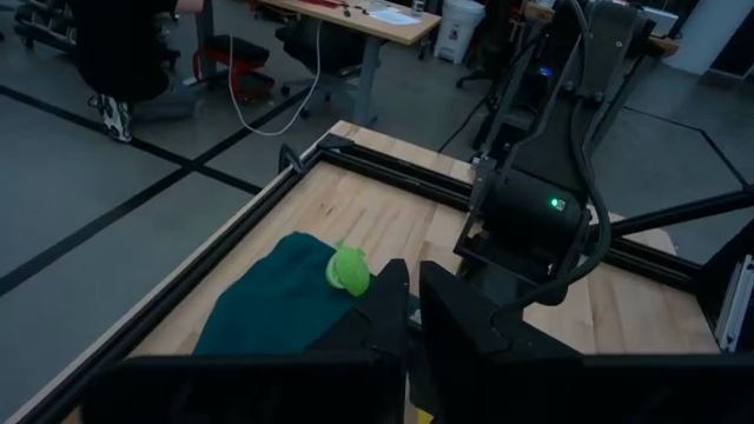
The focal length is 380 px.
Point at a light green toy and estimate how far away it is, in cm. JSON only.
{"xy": [346, 272], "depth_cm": 50.8}
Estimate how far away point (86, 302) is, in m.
1.340
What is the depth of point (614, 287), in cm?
63.7
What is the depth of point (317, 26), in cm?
245.6
